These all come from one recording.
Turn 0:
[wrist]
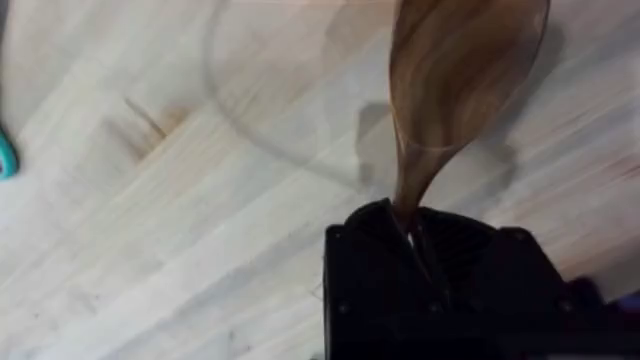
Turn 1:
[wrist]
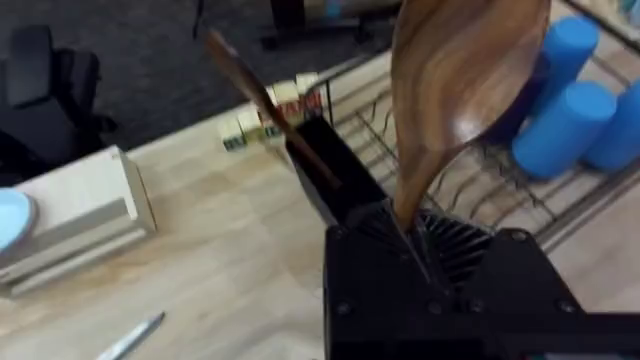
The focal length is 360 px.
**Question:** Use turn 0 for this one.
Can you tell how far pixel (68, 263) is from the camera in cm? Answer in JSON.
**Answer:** {"result_cm": 40.3}

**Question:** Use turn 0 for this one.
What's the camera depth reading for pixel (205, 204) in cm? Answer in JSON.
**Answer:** {"result_cm": 34.7}

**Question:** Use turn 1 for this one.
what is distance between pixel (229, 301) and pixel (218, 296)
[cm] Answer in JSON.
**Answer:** {"result_cm": 1.5}

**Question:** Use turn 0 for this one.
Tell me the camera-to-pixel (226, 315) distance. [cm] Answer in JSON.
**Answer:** {"result_cm": 40.1}

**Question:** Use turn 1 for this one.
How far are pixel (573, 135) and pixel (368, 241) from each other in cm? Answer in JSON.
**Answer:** {"result_cm": 37.3}

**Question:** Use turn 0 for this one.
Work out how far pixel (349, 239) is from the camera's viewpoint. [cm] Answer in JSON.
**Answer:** {"result_cm": 14.7}

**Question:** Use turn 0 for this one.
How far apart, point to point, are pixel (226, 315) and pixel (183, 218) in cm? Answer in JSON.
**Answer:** {"result_cm": 12.4}

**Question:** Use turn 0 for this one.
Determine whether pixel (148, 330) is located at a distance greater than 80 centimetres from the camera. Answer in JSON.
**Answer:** {"result": false}

